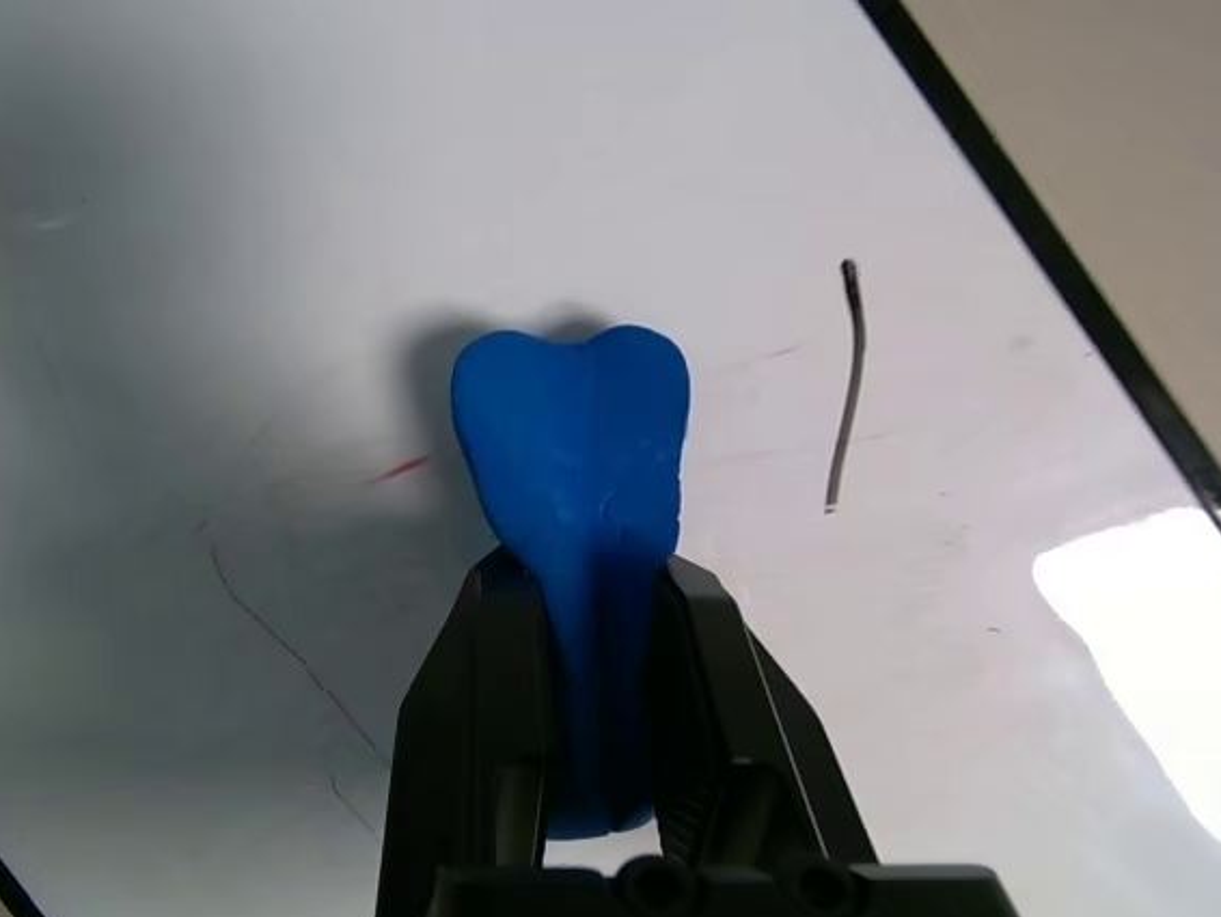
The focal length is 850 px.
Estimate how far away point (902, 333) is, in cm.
14.3
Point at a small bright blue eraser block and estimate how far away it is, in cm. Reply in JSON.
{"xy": [570, 430], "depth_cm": 12.0}
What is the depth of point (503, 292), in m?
0.142
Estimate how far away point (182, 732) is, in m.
0.155
